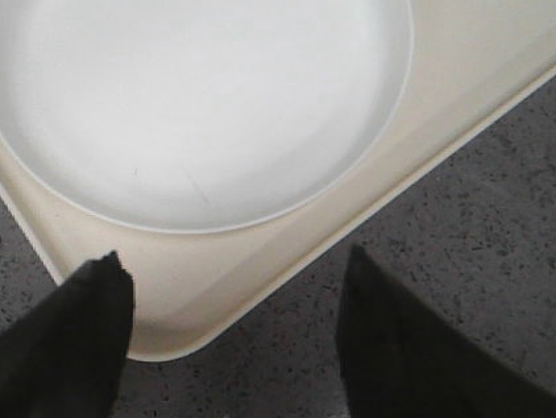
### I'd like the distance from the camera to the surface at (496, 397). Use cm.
7.9 cm.

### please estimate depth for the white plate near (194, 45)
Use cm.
28.6 cm.

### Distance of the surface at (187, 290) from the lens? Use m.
0.255 m.

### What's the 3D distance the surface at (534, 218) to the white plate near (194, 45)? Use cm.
16.0 cm.

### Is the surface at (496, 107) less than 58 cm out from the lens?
Yes.

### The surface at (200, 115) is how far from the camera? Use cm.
27.6 cm.

